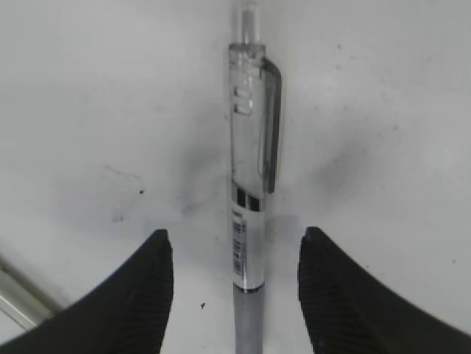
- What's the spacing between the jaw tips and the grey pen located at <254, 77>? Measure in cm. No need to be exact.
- About 5 cm
